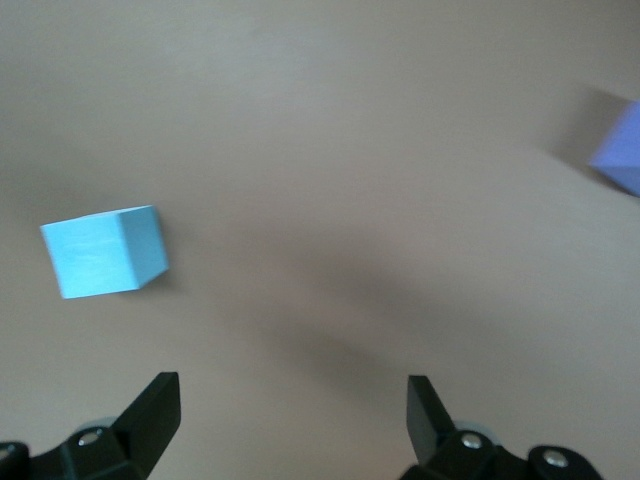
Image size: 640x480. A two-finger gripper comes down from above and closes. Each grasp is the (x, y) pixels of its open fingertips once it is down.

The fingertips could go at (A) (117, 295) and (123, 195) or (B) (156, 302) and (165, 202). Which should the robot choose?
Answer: A

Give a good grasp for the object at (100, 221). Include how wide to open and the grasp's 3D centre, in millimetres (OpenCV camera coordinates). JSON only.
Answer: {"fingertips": [[91, 199], [132, 294]], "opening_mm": 86, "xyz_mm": [-176, 5, 322]}

